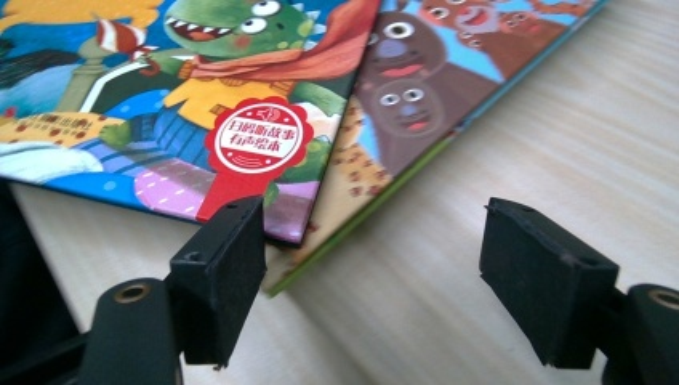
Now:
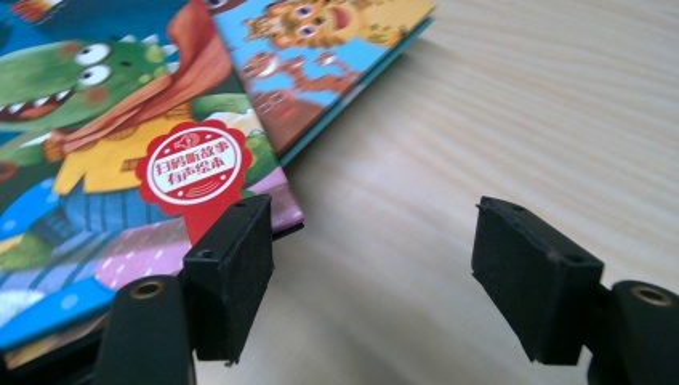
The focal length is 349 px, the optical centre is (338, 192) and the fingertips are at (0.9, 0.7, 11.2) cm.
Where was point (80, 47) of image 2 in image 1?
out of view
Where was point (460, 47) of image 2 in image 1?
[659, 1]
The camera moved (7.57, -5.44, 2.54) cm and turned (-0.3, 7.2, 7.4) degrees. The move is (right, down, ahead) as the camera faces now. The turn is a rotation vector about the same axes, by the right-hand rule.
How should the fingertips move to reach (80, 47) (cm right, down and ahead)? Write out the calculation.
Match in image 1: out of view, so can't triangulate
Depth ~ 15.6 cm
Right of the camera ~ -11.7 cm
Down from the camera ~ -6.5 cm
From the fingertips = (right, down, depth) - fingertips = (-11.7, -6.5, 15.6) - (0.9, 0.7, 11.2) = (-12.6, -7.2, 4.4) cm
Between the fingers? no
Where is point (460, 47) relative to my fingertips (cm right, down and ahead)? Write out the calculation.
Match in image 1: (659, 1)
Lens distortion: small
Without the rotation = (659, 1) rotated by (0.3, -7.2, -7.4) degrees = (563, -17)
Shift in x = 563 - 460 = 103 px
Pixels from centre = 563 - 338 = 225 px
Depth = (focal length * move right - pixels from centre * move ahead) / shift = (349 * 7.57 - 225 * 2.54) / 103 = (2641.93 - 571.5) / 103 = 2070.43 / 103 = 20.1 cm
Right of the camera = (x - centre x) * depth / focal length = (460 - 338) * 20.1 / 349 = 7.0 cm
Down from the camera = (y - centre y) * depth / focal length = (47 - 192) * 20.1 / 349 = -8.4 cm
From the fingertips = (right, down, depth) - fingertips = (7.0, -8.4, 20.1) - (0.9, 0.7, 11.2) = (6.1, -9.1, 8.9) cm
Between the fingers? no
